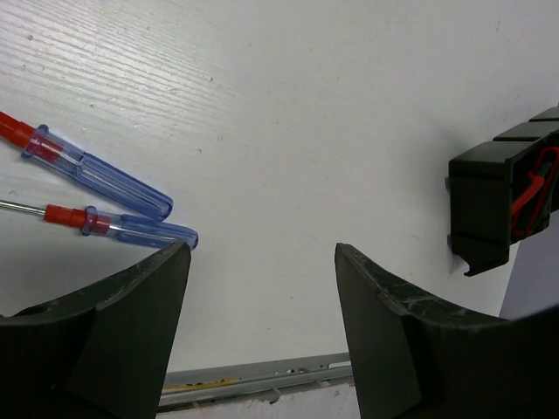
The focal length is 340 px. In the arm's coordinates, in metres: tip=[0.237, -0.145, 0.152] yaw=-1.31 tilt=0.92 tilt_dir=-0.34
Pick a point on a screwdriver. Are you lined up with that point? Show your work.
Screwdriver: pixel (128, 229)
Spot straight below the gripper: (165, 212)
Gap right in the picture ≈ -0.025 m
Gap up in the picture ≈ -0.010 m
Picture right, in the arm's axes = (cos(yaw), sin(yaw)) = (cos(-1.31), sin(-1.31)) = (0.258, -0.966)
Picture up, in the arm's axes = (-sin(yaw), cos(yaw)) = (0.966, 0.258)
Move = gap right × picture right + gap up × picture up = -0.025 × (0.258, -0.966) + (-0.010) × (0.966, 0.258) = (-0.016, 0.022) m
Goal = tip + move = (0.237, -0.145) + (-0.016, 0.022) = (0.221, -0.123) m
Length of the move = √((-0.016)² + 0.022²) = 0.027 m
Lined up (within 0.02 m)? 0.027 ≥ 0.02, so no
